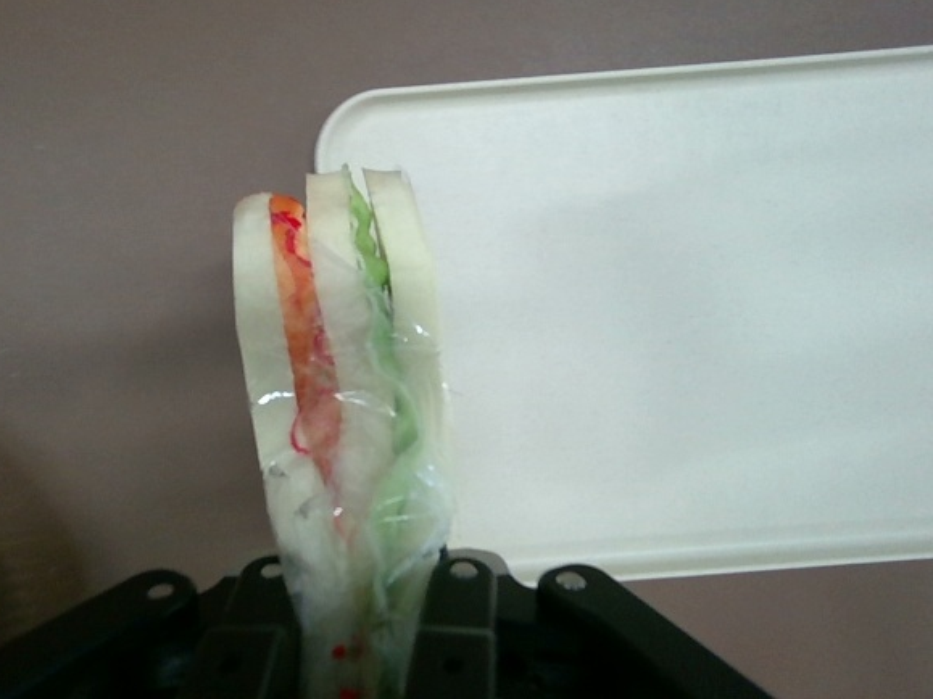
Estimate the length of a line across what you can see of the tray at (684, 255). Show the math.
Physical size ≈ 26.8 cm
Opposite edges: (621, 73), (659, 576)
Size in the image = √((659 − 621)² + (576 − 73)²) = 504 px
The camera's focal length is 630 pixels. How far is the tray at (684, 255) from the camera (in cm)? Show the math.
Depth = focal length × physical size / size in the image = 630 × 26.8 / 504 = 33.5 cm
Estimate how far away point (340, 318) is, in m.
0.134
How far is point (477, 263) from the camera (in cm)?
32.1
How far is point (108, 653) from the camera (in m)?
0.098
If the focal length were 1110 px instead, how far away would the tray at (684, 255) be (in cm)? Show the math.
Depth = focal length × physical size / size in the image = 1110 × 26.8 / 504 = 59.0 cm
